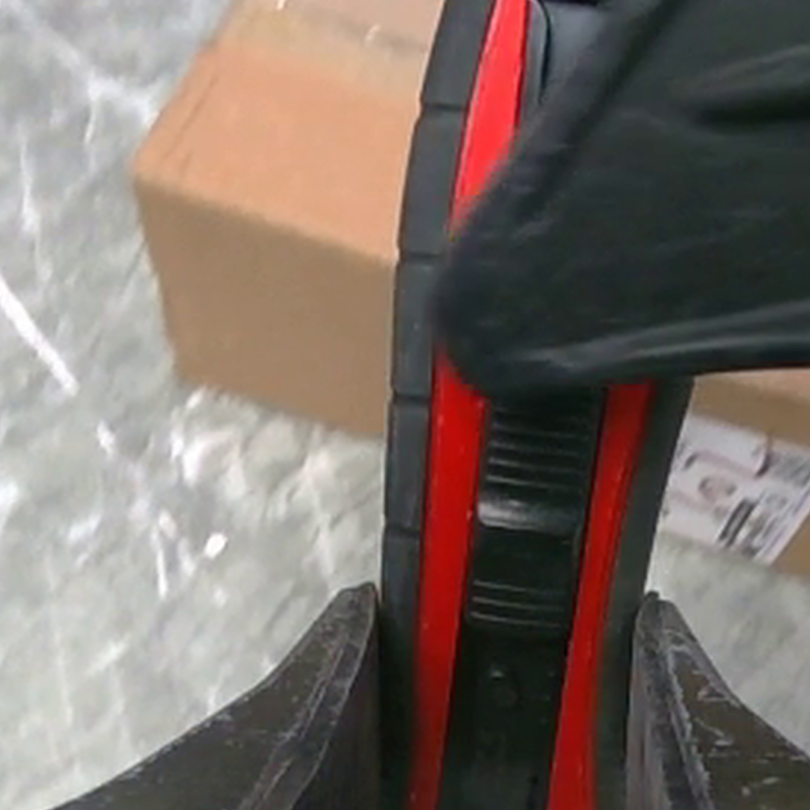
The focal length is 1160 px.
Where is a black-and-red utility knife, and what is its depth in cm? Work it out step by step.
Pixel: (524, 501)
Endpoints: (387, 471), (662, 484)
Span in pixels = sqrt((662 - 387)**2 + (484 - 471)**2) = 275 px
True span ~ 3.1 cm
Distance = focal length * true span / span in pixels = 1160 * 3.1 / 275 = 13.1 cm
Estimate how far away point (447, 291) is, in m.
0.107
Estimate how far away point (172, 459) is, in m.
0.399
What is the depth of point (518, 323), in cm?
10.6
